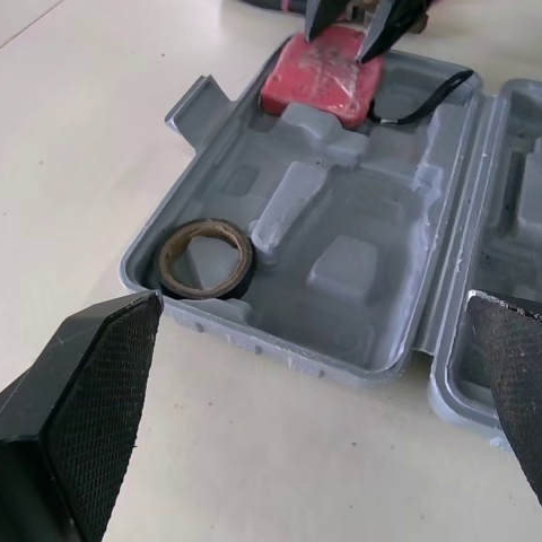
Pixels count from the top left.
Express the location of the dark tape roll relative to the camera as a 3D vector in centimetres, with the axes being x right, y down, z forward.
=> [-4.2, -1.0, 19.5]
